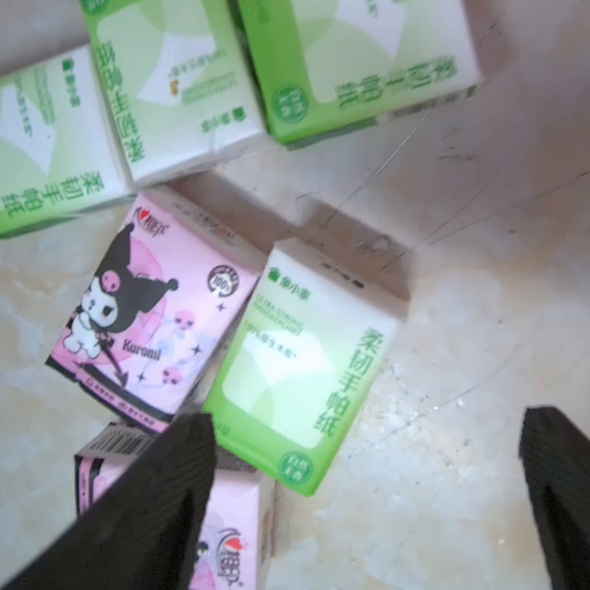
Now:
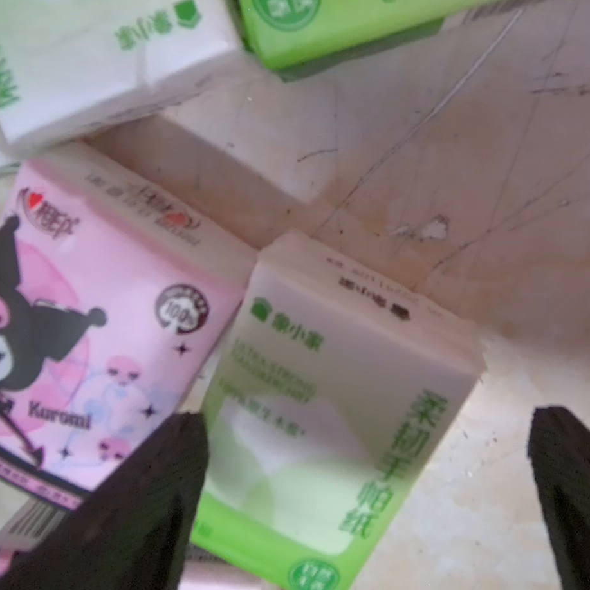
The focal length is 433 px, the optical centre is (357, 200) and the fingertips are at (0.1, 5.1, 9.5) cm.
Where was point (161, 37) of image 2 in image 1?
[224, 126]
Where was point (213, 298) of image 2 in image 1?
[242, 274]
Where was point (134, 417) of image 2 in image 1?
[187, 353]
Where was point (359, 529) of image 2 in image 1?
[327, 429]
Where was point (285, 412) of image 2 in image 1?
[284, 342]
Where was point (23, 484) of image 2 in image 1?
[110, 401]
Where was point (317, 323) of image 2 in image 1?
[307, 283]
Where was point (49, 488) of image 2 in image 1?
[126, 404]
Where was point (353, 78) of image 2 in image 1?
[330, 149]
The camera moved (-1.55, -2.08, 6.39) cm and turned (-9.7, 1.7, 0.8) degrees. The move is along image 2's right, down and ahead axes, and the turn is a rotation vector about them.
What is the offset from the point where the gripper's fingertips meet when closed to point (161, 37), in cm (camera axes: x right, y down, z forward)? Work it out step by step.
Same point in image 1: (224, 126)
Lens distortion: small
Corrected for the turn = (224, 126) rotated by (9.7, -1.7, -0.8) degrees = (202, 48)
Disparity in x = 202 - 161 = 41 px
Pixels from centre = 202 - 357 = -155 px
Depth = (focal length * move right - pixels from centre * move ahead) / disparity = (433 * (-1.55) - (-155) * 6.39) / 41 = (-671.15 - (-990.45)) / 41 = 319.3 / 41 = 7.8 cm
Right of the camera ~ -3.5 cm
Down from the camera ~ -2.7 cm
Offset = (right, down, depth) - fingertips = (-3.5, -2.7, 7.8) - (0.1, 5.1, 9.5) = (-3.6, -7.8, -1.7) cm
Between the fingers? no
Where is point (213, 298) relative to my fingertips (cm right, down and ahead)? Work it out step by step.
Same point in image 1: (242, 274)
Lens distortion: small
Corrected for the turn = (242, 274) rotated by (9.7, -1.7, -0.8) degrees = (230, 202)
Disparity in y = 202 - 298 = -96 px
Pixels from centre = 202 - 200 = 2 px
Depth = (focal length * move down - pixels from centre * move ahead) / disparity = (433 * (-2.08) - 2 * 6.39) / (-96) = (-900.64 - 12.78) / (-96) = -913.42 / (-96) = 9.5 cm
Right of the camera ~ -3.2 cm
Down from the camera ~ 2.0 cm
Offset = (right, down, depth) - fingertips = (-3.2, 2.0, 9.5) - (0.1, 5.1, 9.5) = (-3.3, -3.1, 0.0) cm
Between the fingers? no
